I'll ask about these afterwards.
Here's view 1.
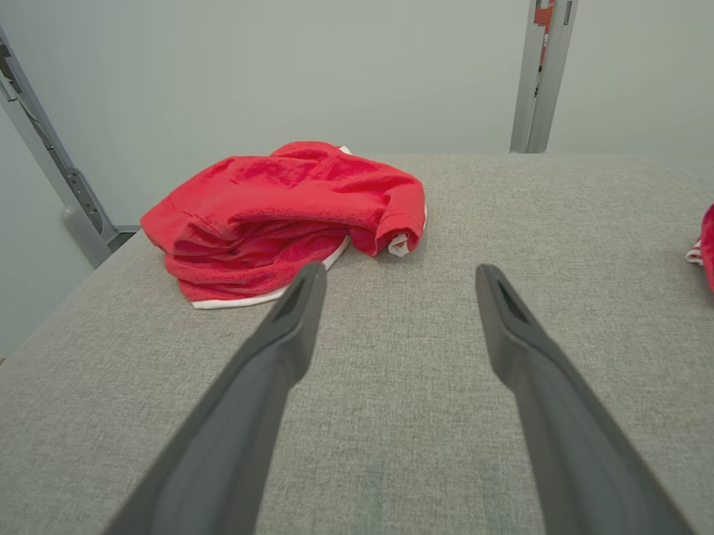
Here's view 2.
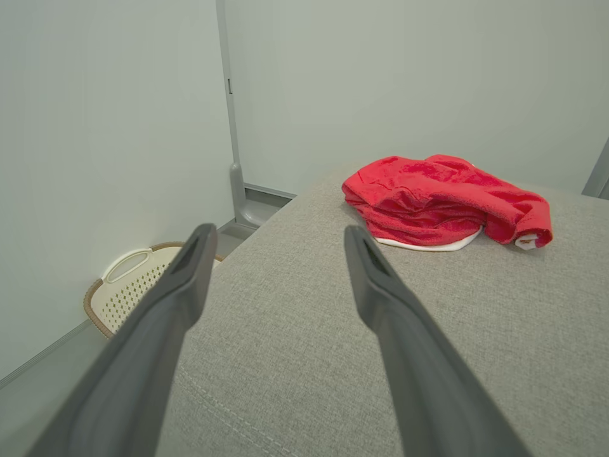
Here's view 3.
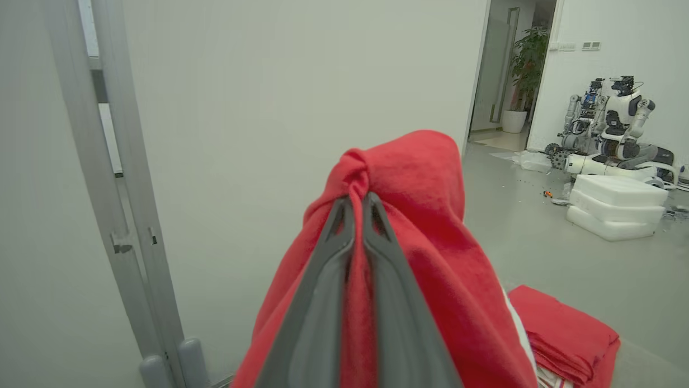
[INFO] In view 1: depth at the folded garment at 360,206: 25 cm
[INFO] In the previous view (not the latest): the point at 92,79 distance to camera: 46 cm
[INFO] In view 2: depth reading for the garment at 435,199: 33 cm
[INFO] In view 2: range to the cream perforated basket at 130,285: 63 cm
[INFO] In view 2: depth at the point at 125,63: 50 cm
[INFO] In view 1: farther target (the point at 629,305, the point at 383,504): The point at 629,305
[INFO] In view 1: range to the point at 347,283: 25 cm
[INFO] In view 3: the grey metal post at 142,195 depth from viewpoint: 44 cm
